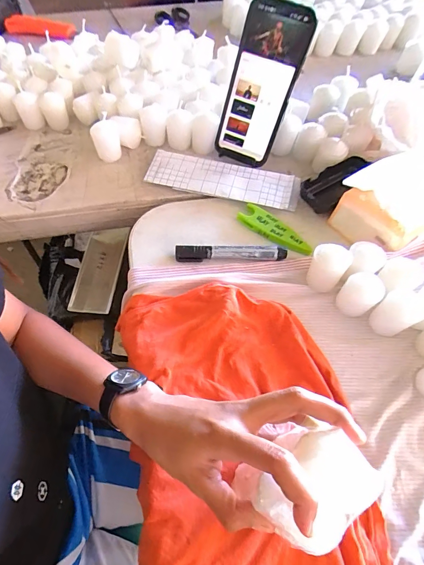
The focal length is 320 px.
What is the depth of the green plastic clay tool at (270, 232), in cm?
41.7
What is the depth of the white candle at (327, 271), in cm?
37.2
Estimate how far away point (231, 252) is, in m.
0.390
